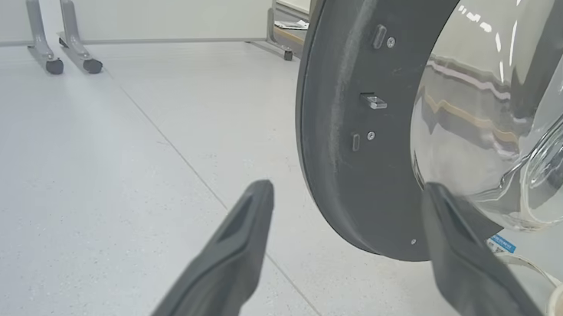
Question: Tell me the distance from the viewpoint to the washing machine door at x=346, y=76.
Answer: 261 mm

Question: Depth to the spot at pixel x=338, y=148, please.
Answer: 292 mm

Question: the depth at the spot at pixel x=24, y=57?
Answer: 1839 mm

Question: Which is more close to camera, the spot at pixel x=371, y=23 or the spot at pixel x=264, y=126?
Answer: the spot at pixel x=371, y=23

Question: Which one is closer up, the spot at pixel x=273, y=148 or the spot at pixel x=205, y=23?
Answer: the spot at pixel x=273, y=148

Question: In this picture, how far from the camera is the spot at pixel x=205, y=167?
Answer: 1141 mm

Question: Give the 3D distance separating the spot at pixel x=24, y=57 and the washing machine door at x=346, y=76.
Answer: 1991 mm

